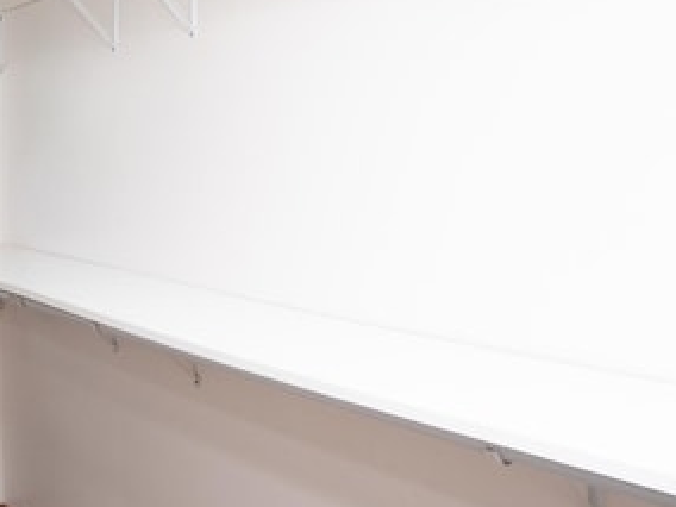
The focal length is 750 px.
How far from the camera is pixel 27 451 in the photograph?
304 cm

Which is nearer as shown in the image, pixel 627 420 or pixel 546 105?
pixel 627 420

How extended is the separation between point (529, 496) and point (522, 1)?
3.10ft

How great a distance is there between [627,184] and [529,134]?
198mm

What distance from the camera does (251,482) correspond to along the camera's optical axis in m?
2.09

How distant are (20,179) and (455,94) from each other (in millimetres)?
2044

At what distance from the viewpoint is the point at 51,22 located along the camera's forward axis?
2678 mm

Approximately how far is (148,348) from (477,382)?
1.34 m

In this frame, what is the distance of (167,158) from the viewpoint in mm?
2236

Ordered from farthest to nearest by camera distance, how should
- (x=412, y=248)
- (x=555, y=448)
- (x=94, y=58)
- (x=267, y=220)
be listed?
(x=94, y=58), (x=267, y=220), (x=412, y=248), (x=555, y=448)

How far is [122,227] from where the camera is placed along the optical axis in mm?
2414

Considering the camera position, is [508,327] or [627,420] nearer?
[627,420]

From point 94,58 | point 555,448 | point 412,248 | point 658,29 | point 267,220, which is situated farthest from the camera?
point 94,58

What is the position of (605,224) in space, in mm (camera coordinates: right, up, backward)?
(461, 53, -1409)

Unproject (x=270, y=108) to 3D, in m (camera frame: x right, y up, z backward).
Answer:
(-0.18, 0.38, -1.93)

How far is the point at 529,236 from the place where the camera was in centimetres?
150

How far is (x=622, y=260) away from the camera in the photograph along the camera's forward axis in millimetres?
1395

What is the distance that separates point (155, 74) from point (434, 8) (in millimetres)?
1009

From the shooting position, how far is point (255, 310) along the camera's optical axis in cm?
186

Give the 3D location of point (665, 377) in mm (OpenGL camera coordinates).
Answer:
(535, -204, -1362)

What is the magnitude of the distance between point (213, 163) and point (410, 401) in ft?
3.75

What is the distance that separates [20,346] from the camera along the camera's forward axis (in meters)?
3.01

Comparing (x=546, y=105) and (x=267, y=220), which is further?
(x=267, y=220)
